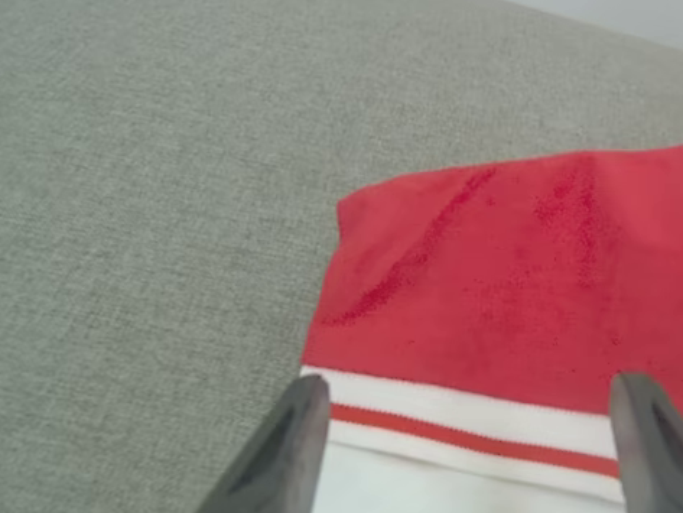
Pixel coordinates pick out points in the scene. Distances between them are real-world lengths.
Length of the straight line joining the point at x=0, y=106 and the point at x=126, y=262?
About 8.1 cm apart.
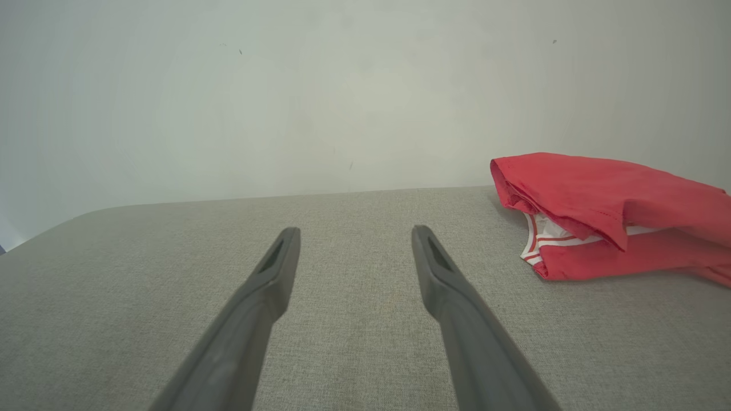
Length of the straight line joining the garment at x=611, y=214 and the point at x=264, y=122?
About 60.1 cm apart.
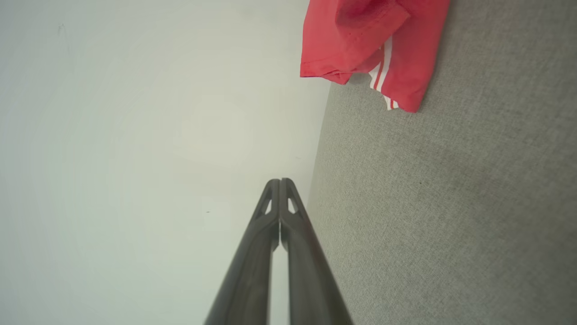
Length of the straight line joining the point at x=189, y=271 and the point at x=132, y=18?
About 69.6 cm apart.
